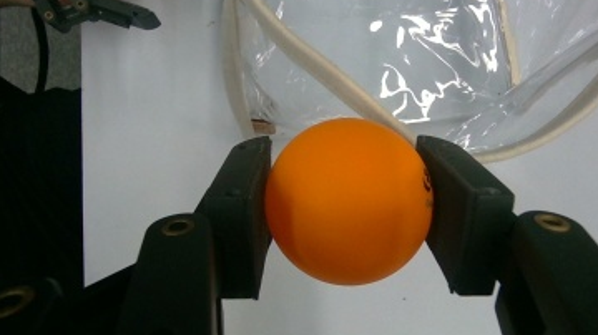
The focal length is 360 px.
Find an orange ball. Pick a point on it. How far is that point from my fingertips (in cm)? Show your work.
Where the fingertips would meet: pixel (346, 195), depth ≈ 11.2 cm
Orange ball: pixel (349, 199), depth ≈ 8.5 cm
Forward = object depth − fingertip depth = 8.5 − 11.2 = -2.7 cm
Right of the fingertips ≈ -0.1 cm
Down from the fingertips ≈ 0.0 cm
Straight-line distance = √(forward² + right² + down²) = √((-2.7)² + (-0.1)² + 0.0²) = 2.7 cm
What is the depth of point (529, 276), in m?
0.065
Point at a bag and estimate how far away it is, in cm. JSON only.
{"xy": [475, 60], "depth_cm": 32.1}
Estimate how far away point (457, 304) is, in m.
0.308
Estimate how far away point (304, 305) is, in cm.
31.7
